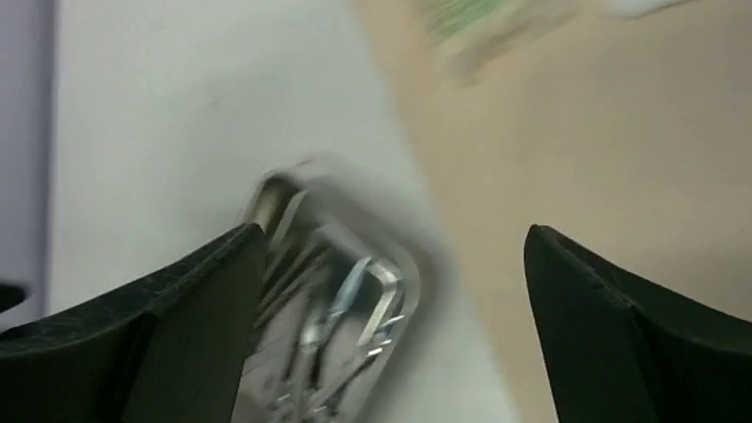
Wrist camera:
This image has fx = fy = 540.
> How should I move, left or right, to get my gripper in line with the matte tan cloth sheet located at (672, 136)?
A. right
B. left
A. right
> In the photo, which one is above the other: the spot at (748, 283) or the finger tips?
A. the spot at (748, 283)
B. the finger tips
B. the finger tips
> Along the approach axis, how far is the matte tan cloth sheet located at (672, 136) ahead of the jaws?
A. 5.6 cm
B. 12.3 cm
B. 12.3 cm
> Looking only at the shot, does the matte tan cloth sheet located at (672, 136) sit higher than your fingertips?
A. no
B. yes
B. yes
